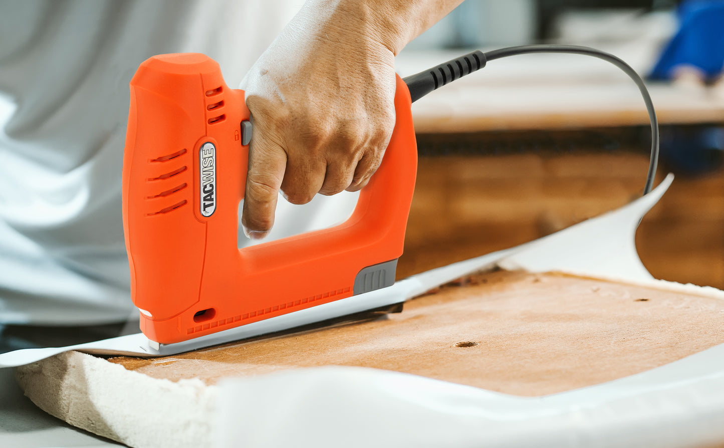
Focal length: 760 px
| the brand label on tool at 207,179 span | 1.5 inches |
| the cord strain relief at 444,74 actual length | 2.1 inches |
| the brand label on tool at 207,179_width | 0.3 inches |
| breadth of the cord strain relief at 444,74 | 0.5 inches |
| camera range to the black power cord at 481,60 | 19.9 inches |
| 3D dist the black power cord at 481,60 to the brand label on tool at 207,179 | 8.2 inches |
